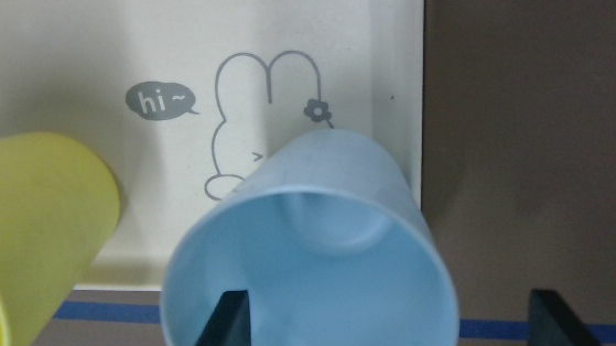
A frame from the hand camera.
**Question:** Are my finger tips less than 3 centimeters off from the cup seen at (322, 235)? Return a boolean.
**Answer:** false

